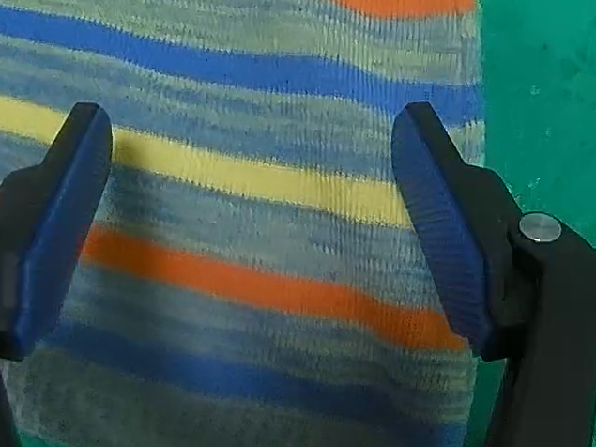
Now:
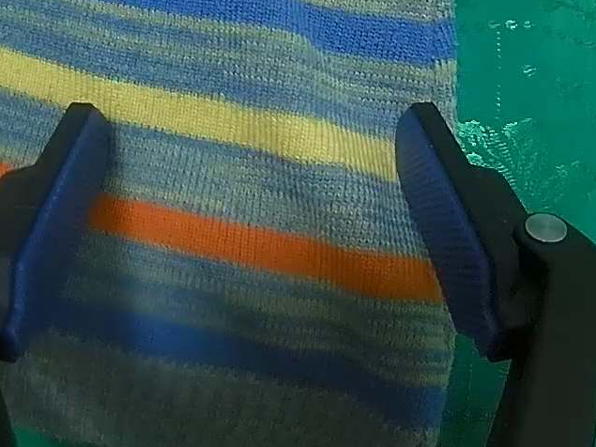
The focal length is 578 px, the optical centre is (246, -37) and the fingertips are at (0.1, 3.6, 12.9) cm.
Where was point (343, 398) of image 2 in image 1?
[376, 431]
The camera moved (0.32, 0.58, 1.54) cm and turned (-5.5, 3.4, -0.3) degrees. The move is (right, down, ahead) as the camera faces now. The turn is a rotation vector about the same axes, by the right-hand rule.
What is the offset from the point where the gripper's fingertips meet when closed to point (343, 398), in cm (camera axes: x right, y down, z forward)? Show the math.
Same point in image 1: (376, 431)
Lens distortion: too large to triangulate
Depth by eye ≈ 9.0 cm
Right of the camera ≈ 2.0 cm
Down from the camera ≈ 8.8 cm
From the fingertips = (right, down, depth) - fingertips = (2.0, 8.8, 9.0) - (0.1, 3.6, 12.9) = (1.9, 5.2, -3.9) cm
Would the fingertips close on that exact spot? no
